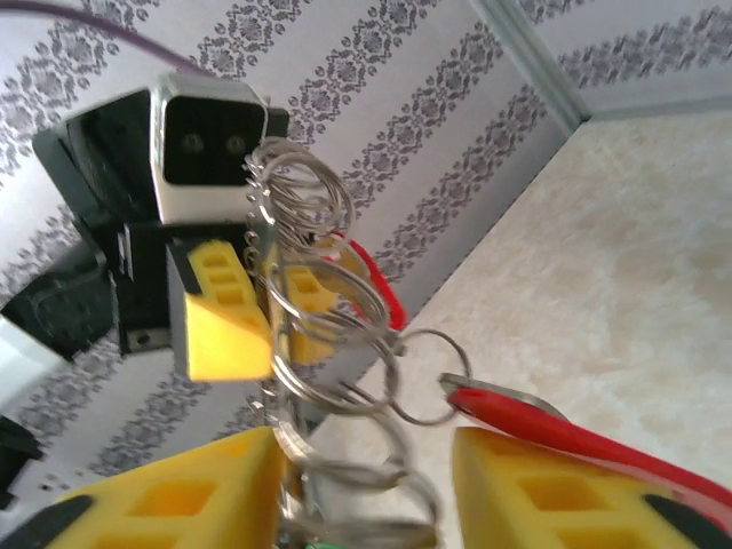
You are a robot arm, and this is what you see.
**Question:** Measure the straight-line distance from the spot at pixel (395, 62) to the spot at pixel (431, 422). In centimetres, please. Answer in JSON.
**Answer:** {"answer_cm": 54.1}

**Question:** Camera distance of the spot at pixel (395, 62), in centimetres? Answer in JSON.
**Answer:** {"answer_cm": 70.4}

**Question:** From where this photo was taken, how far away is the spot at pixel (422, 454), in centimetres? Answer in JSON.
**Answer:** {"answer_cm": 54.0}

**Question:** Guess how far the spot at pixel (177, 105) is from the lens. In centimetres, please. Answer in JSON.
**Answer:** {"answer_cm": 17.8}

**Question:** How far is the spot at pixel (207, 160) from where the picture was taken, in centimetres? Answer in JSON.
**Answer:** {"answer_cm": 19.7}

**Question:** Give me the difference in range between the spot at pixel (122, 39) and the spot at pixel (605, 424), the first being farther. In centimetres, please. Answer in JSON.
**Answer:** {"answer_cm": 19.4}

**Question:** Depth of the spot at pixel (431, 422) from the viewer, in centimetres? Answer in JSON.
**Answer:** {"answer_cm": 55.4}

